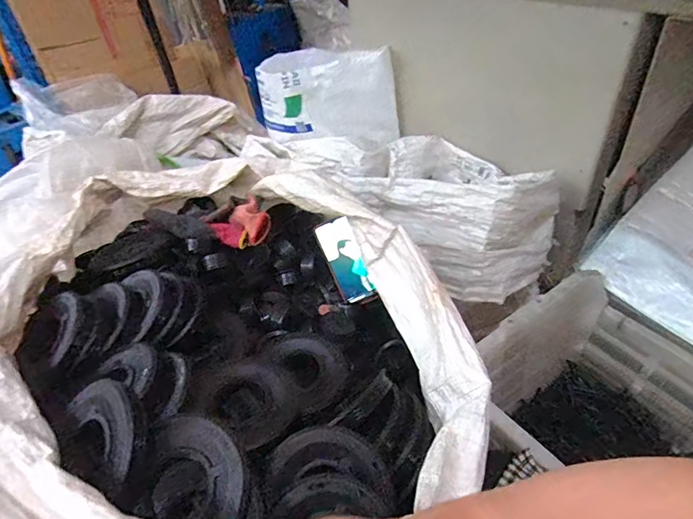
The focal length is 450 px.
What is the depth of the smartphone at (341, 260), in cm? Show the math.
Edge pixels: (328, 222), (362, 300)
Physical span across the view ~ 15.6 cm
Span in pixels = sqrt((362 - 328)**2 + (300 - 222)**2) = 85 px
Distance = focal length * physical span / span in pixels = 450 * 15.6 / 85 = 82.6 cm
